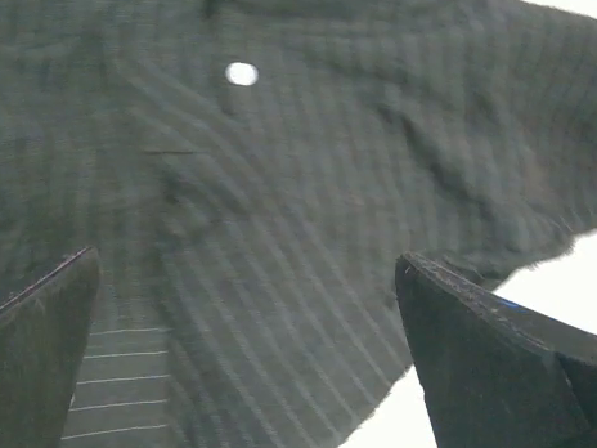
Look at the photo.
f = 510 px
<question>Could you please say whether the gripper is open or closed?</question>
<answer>The gripper is open.</answer>
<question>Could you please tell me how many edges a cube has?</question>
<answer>Twelve edges.</answer>
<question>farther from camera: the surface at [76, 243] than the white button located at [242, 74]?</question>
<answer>No</answer>
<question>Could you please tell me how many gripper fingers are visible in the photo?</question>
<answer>Two gripper fingers.</answer>
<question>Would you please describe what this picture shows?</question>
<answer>A dark grey striped piece of fabric, with a small round white spot near the top, lies spread over a white surface between two dark gripper fingers.</answer>
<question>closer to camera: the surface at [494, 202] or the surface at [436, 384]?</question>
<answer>The surface at [436, 384]</answer>
